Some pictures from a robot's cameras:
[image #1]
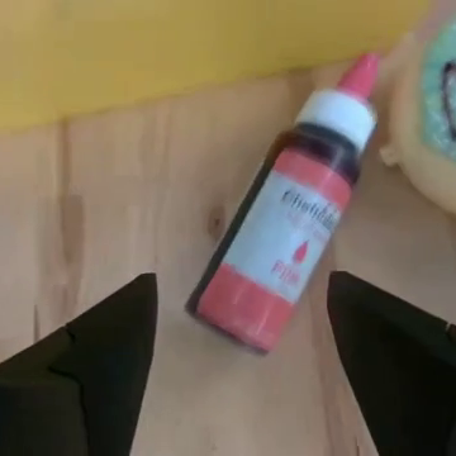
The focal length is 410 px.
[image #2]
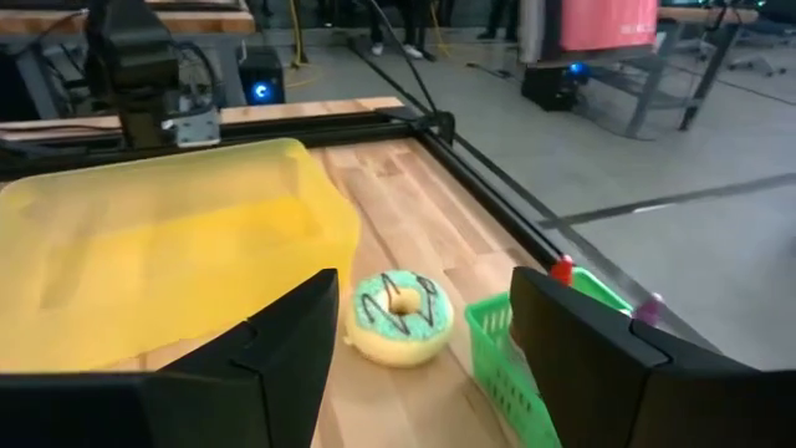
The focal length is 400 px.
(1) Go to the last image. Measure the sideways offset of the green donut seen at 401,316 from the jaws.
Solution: 0.7 centimetres to the left
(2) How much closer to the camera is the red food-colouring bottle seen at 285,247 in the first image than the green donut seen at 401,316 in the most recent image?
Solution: 16.9 centimetres
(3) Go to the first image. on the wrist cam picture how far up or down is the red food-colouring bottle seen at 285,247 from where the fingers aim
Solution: 0.2 centimetres up
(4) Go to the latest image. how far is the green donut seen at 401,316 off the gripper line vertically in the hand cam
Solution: 11.8 centimetres down
